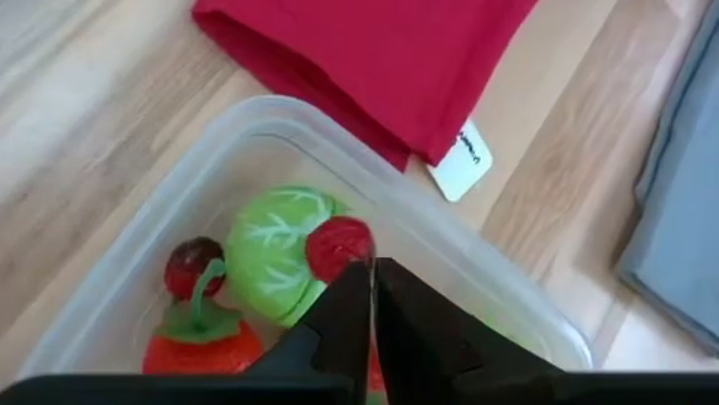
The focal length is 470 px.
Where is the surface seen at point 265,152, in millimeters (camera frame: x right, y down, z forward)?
(-38, -20, 187)

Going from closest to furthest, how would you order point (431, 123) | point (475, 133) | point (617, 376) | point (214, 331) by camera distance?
point (617, 376), point (214, 331), point (431, 123), point (475, 133)

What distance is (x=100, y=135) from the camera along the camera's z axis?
0.161 m

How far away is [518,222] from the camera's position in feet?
0.787

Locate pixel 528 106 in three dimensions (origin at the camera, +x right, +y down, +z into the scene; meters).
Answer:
(0.085, -0.049, 0.247)

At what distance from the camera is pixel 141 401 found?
0.113 feet

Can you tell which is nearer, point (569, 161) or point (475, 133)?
point (475, 133)

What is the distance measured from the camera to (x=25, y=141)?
0.496 ft

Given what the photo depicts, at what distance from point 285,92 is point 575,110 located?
16.2 cm

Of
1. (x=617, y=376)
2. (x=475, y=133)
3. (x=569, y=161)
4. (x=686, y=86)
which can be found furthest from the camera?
(x=686, y=86)

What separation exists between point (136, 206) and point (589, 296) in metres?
0.227

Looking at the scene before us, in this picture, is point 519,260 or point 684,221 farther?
point 684,221

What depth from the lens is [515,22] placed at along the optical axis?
0.753 ft

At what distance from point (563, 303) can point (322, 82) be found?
167 millimetres

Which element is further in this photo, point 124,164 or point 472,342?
point 124,164

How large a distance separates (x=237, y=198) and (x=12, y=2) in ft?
0.334

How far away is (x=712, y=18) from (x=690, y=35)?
0.070ft

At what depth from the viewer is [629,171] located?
0.276 meters

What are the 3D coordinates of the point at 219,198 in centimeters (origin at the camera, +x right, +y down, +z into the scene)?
(-5.4, -0.2, 17.8)

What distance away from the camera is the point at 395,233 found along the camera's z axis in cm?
21.0

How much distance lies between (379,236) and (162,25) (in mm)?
121

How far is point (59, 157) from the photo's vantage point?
15.5 cm

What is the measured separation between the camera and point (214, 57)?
0.180m
